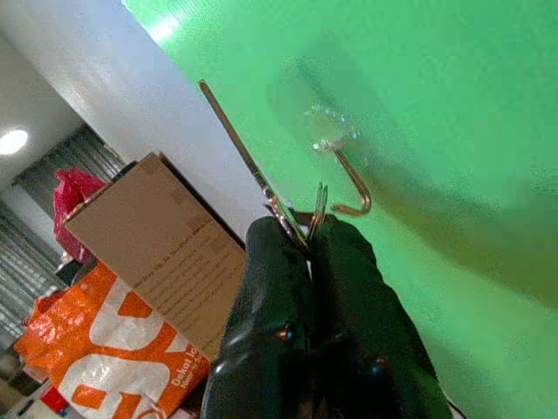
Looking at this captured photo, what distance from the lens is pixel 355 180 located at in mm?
119

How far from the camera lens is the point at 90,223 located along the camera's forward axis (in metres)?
0.531

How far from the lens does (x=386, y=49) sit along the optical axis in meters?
0.079

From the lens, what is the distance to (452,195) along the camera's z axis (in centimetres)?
9.3

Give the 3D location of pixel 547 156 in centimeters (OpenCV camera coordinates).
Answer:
(5.1, -0.9, 6.7)

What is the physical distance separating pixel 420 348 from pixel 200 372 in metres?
0.721

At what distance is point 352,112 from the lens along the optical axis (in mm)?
103

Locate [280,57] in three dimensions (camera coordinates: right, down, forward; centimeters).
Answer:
(0.1, -4.8, 11.3)

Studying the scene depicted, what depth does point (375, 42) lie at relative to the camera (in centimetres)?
8.0

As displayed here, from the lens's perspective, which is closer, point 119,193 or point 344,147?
point 344,147

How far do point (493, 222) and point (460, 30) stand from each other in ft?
0.160

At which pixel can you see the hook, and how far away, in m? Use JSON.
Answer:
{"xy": [361, 189], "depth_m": 0.121}

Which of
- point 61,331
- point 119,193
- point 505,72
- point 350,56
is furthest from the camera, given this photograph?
point 61,331

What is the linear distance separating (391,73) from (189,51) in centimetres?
12.3

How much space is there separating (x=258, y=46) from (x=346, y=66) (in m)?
0.040

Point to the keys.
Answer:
(252,166)

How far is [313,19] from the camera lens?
0.090 metres

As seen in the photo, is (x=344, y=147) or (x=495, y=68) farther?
(x=344, y=147)

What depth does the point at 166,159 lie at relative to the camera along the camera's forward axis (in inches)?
22.32
